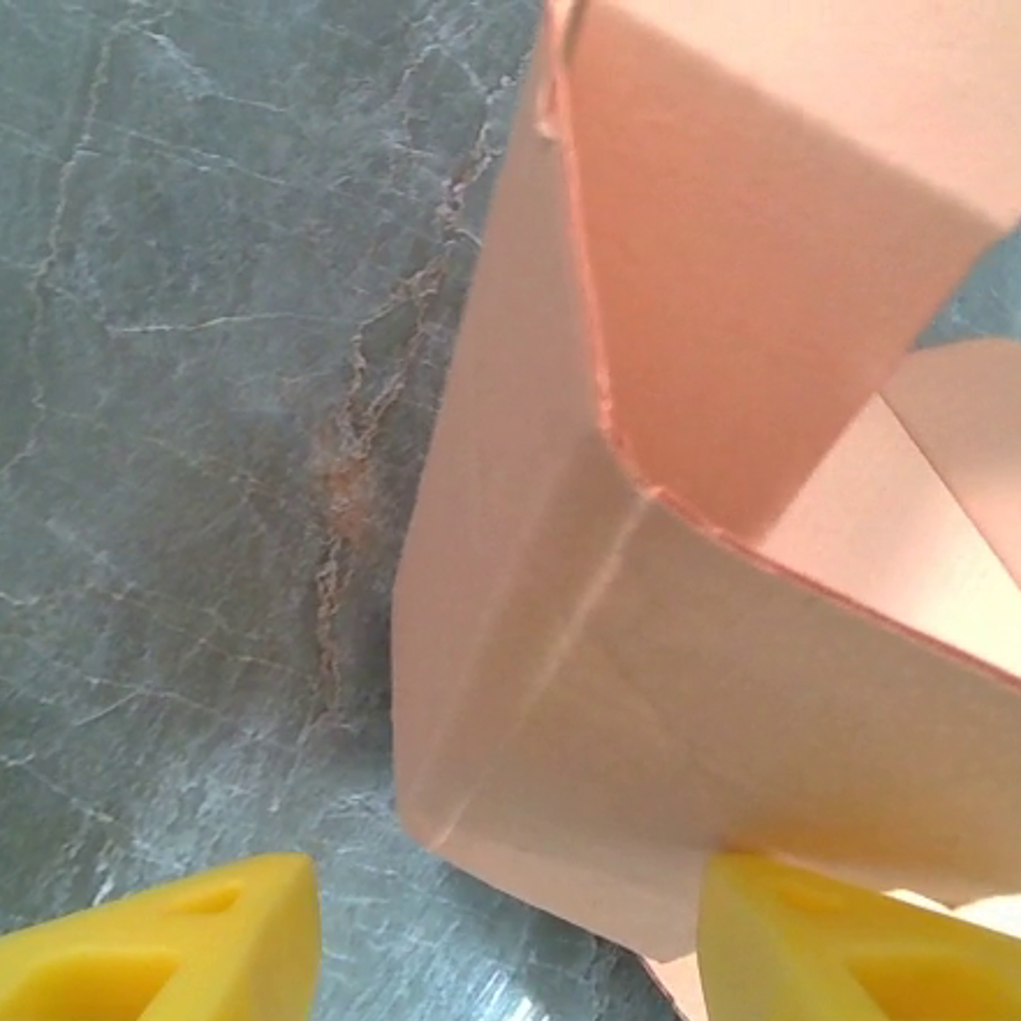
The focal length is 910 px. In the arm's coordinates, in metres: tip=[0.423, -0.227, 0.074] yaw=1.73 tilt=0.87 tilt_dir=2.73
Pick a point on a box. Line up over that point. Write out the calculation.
Box: pixel (695, 695)
Spot straight below the gripper: (309, 859)
Gap right in the picture ≈ -0.001 m
Gap up in the picture ≈ 0.017 m
Picture right, in the arm's axes = (cos(yaw), sin(yaw)) = (cos(1.73), sin(1.73)) = (-0.159, 0.987)
Picture up, in the arm's axes = (-sin(yaw), cos(yaw)) = (-0.987, -0.159)
Move = gap right × picture right + gap up × picture up = -0.001 × (-0.159, 0.987) + 0.017 × (-0.987, -0.159) = (-0.017, -0.004) m
New position = tip + move = (0.423, -0.227) + (-0.017, -0.004) = (0.406, -0.231) m
Length of the move = √((-0.017)² + (-0.004)²) = 0.017 m
Lined up before moving (within 0.02 m)? 0.017 < 0.02, so yes
